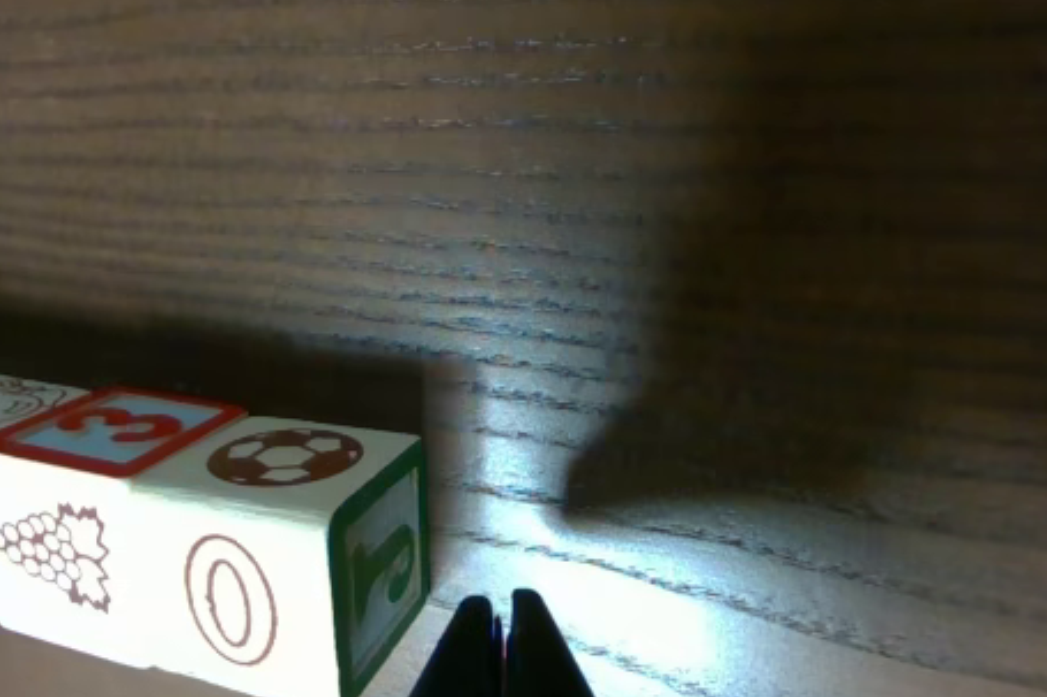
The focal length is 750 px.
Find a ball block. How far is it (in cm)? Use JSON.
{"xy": [277, 544], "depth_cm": 8.9}
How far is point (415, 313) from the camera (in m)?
0.109
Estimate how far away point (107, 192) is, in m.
0.120
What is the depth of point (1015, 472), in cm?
9.0
